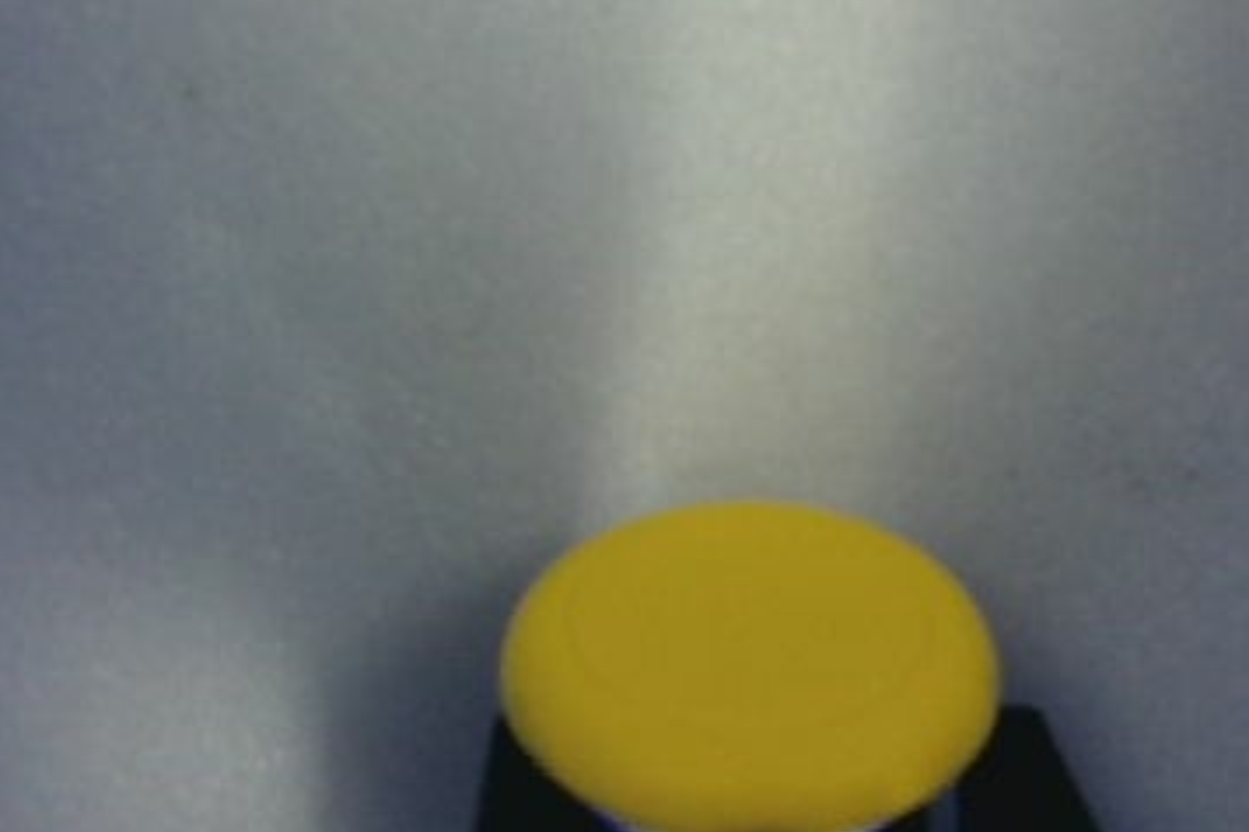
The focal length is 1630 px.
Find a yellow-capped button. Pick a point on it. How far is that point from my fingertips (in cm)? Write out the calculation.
Where the fingertips would meet: at (766, 809), depth ≈ 16.0 cm
Yellow-capped button: at (753, 676), depth ≈ 13.4 cm
Forward = object depth - fingertip depth = 13.4 - 16.0 = -2.6 cm
Right of the fingertips ≈ -0.3 cm
Down from the fingertips ≈ -2.0 cm
Total distance = √(forward² + right² + down²) = √((-2.6)² + (-0.3)² + (-2.0)²) = 3.3 cm
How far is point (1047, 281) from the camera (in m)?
0.145
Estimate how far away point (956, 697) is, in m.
0.133
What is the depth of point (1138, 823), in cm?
16.2
